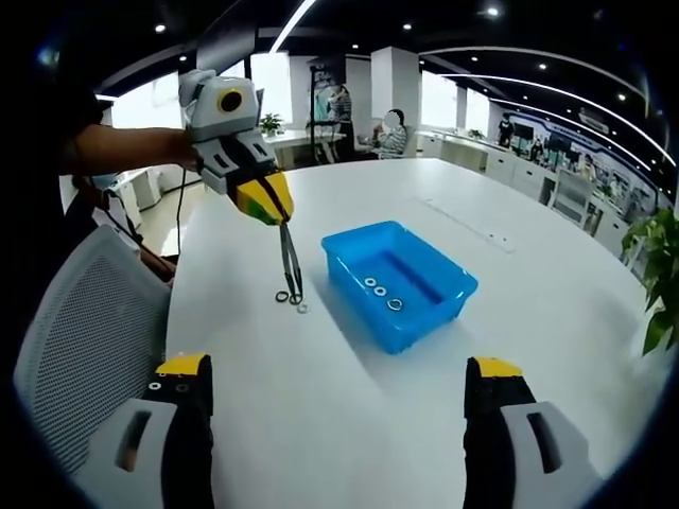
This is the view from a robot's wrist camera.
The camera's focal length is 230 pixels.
What's the range from the camera to point column 231, row 83? -> 0.148 m
How far does the camera sit from point column 279, row 124? -> 2.744 m
distance camera point column 285, row 102 -> 3.334 m
Which has the lower depth value, point column 253, row 109 or point column 446, row 97? -> Point column 253, row 109
If I'm looking through this camera, how far away is point column 338, row 365? -> 0.202 m
What's the depth to point column 250, row 161? -> 0.195 m
